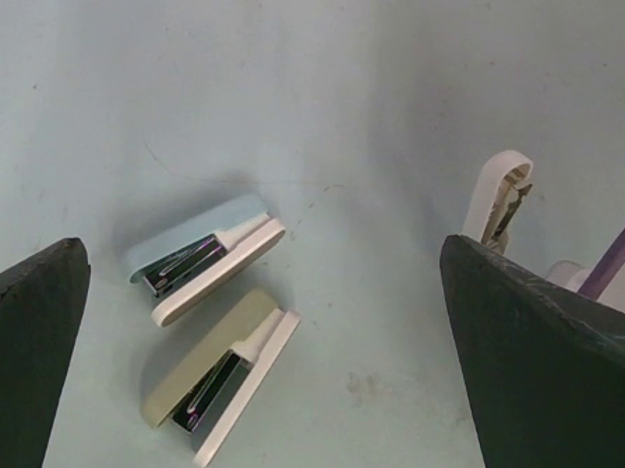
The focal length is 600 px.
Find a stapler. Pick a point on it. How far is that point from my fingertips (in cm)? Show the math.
Where the fingertips would meet: at (263, 248), depth ≈ 14.9 cm
Stapler: at (500, 195), depth ≈ 35.2 cm
Ahead = object depth - fingertip depth = 35.2 - 14.9 = 20.3 cm
Right of the fingertips ≈ 13.6 cm
Down from the fingertips ≈ -0.7 cm
Distance = √(ahead² + right² + down²) = √(20.3² + 13.6² + (-0.7)²) = 24.4 cm
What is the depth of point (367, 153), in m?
0.468
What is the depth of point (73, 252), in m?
0.138
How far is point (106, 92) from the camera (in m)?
0.453
